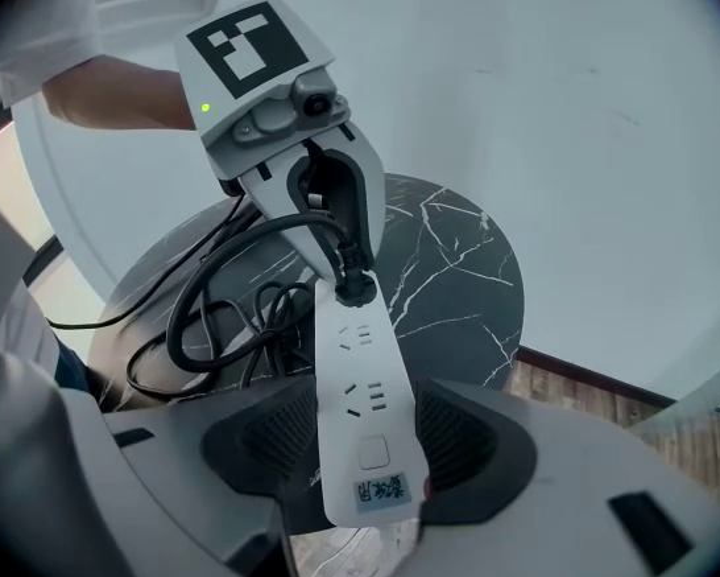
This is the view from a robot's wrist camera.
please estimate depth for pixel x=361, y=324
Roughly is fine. Measured from the camera, pixel x=361, y=324 is 14 cm away.
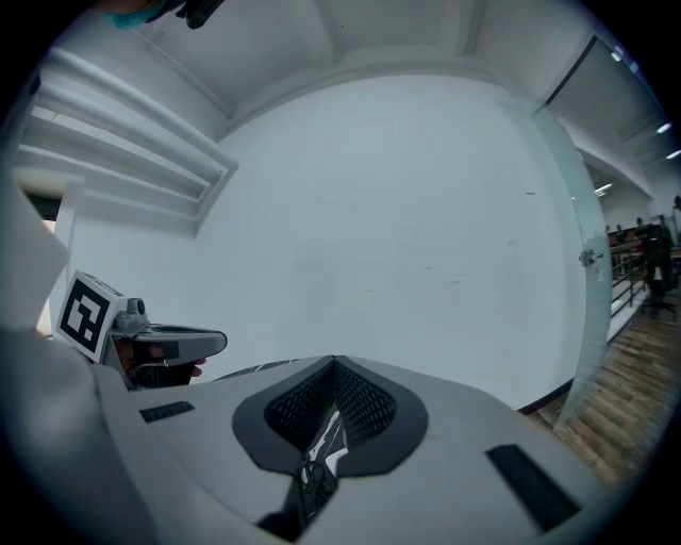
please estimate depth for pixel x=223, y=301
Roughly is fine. Measured from the camera, pixel x=223, y=301 is 86 cm away.
